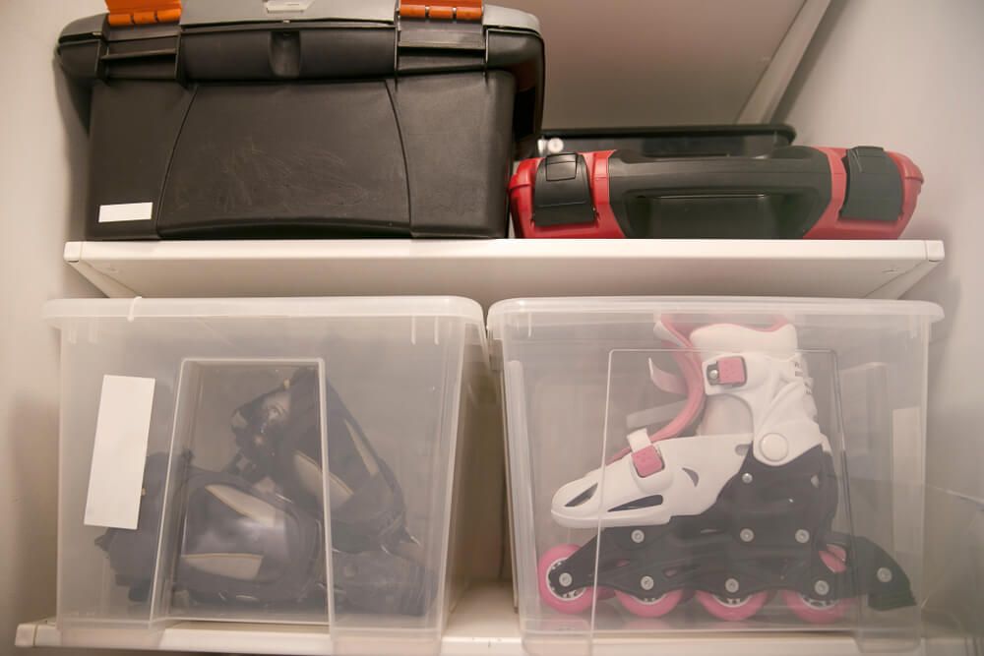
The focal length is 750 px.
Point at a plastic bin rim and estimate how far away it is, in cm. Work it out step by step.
Location: (711, 304)
Opposite edges: (491, 308), (940, 308)
Span in pixels = 940 - 491 = 449 px
True span: about 39.3 cm
Distance from the camera = focal length * true span / span in pixels = 750 * 39.3 / 449 = 65.6 cm
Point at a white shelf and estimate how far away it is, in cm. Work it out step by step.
Location: (502, 268)
Opposite edges: (71, 263), (939, 257)
Span in pixels = sqrt((939 - 71)^2 + (263 - 257)^2) = 868 px
True span: about 82.2 cm
Distance from the camera = focal length * true span / span in pixels = 750 * 82.2 / 868 = 71.0 cm
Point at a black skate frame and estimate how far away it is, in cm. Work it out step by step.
Location: (755, 558)
Opposite edges: (548, 575), (882, 549)
Span in pixels = sqrt((882 - 548)^2 + (575 - 549)^2) = 335 px
True span: about 28.4 cm
Distance from the camera = focal length * true span / span in pixels = 750 * 28.4 / 335 = 63.6 cm
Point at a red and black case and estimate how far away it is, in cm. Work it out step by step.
Location: (716, 196)
Opposite edges: (510, 199), (917, 193)
Span in pixels = sqrt((917 - 510)^2 + (199 - 193)^2) = 407 px
True span: about 37.7 cm
Distance from the camera = focal length * true span / span in pixels = 750 * 37.7 / 407 = 69.5 cm
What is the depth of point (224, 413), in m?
0.68
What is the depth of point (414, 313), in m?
0.65
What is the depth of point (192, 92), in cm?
71.4
